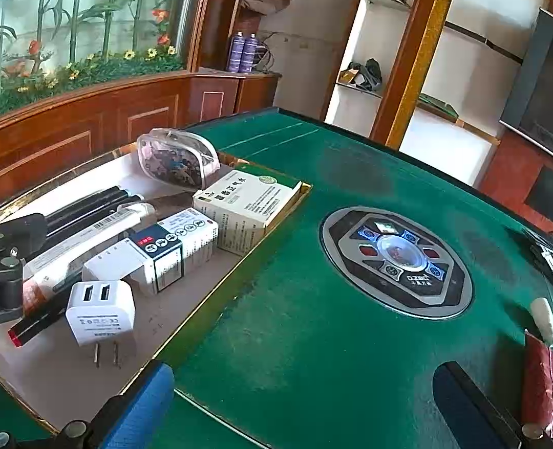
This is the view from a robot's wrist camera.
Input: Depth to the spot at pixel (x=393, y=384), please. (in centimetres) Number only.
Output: 19.4
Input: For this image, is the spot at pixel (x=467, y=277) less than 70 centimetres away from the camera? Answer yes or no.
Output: yes
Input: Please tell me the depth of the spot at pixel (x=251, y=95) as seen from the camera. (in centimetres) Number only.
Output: 157.5
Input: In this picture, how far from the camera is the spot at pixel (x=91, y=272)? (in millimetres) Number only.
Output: 186
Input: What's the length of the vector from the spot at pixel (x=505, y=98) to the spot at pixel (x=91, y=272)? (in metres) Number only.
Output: 1.756
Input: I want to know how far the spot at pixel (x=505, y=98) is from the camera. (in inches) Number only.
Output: 46.9
